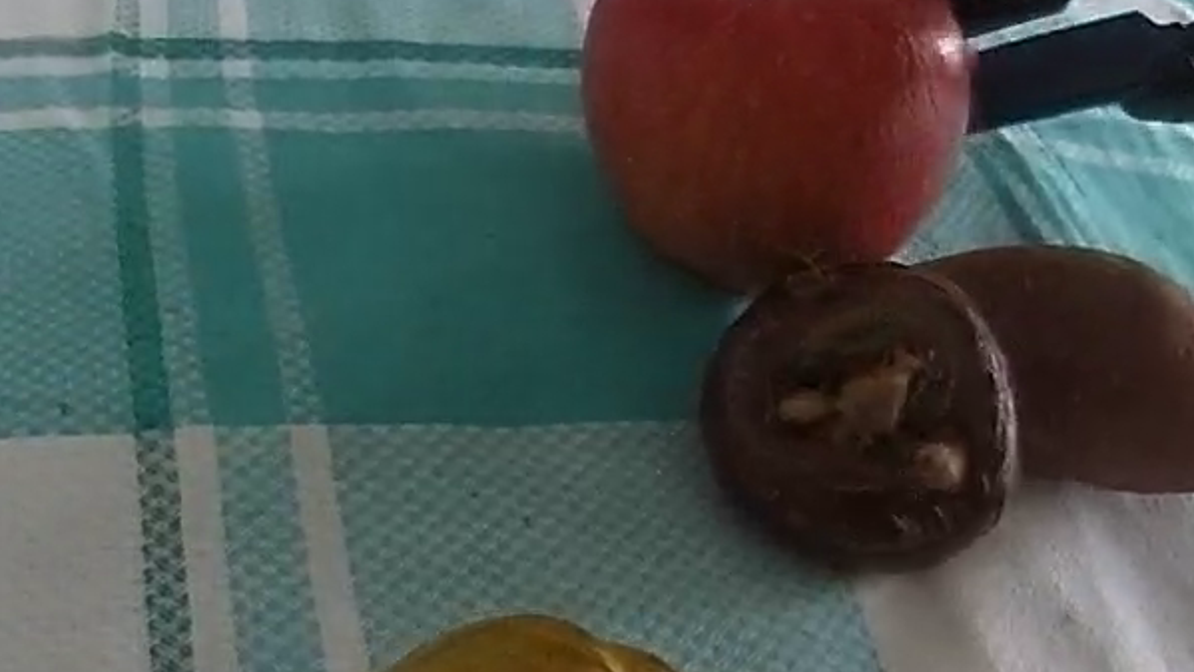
1. Ignoring left and right, is the dark brown fruit at [858, 417] up or down from the red apple in the picture?
down
2. Is the width of the dark brown fruit at [858, 417] over 2 cm? (Y/N)
Y
3. Must the red apple go left or right to be in the horizontal centre of the picture?
left
